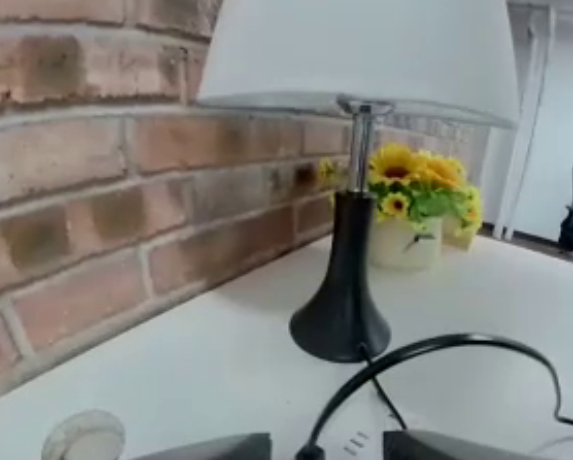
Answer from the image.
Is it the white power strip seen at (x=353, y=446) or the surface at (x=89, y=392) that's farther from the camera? the surface at (x=89, y=392)
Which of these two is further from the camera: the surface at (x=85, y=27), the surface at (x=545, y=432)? the surface at (x=85, y=27)
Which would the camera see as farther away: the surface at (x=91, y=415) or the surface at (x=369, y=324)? the surface at (x=369, y=324)
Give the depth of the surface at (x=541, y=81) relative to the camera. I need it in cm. roughly 243.8 cm
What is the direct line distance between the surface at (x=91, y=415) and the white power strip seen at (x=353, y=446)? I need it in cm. roughly 18.0 cm
